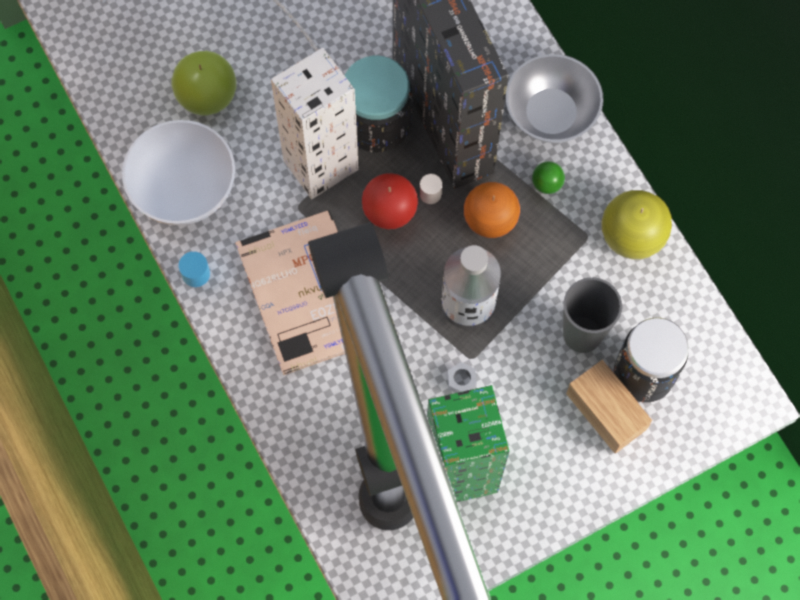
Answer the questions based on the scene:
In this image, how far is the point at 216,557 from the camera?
2620 mm

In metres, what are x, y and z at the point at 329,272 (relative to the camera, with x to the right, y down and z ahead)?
(-0.060, -0.023, 1.373)

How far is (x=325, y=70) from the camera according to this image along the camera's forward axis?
5.831ft

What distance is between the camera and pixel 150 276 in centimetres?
278.0

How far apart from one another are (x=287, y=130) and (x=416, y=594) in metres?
0.546

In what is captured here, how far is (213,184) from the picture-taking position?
1.964m

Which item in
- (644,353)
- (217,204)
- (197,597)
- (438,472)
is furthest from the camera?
(197,597)

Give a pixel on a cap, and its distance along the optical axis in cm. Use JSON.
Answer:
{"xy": [430, 189], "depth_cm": 193.6}

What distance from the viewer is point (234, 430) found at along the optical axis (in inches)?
105.91

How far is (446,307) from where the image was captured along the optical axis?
1.880 meters

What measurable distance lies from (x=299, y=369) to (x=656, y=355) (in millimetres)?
415

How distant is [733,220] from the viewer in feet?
7.977

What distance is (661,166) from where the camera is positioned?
8.536ft

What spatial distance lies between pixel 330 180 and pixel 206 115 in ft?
0.605

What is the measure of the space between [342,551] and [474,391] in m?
0.276

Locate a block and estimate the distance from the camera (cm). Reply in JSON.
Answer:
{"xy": [608, 406], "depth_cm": 183.5}

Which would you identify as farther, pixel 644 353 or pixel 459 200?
pixel 459 200

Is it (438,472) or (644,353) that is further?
(644,353)

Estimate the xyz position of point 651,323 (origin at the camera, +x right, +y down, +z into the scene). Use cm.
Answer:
(28.0, 2.6, 179.8)
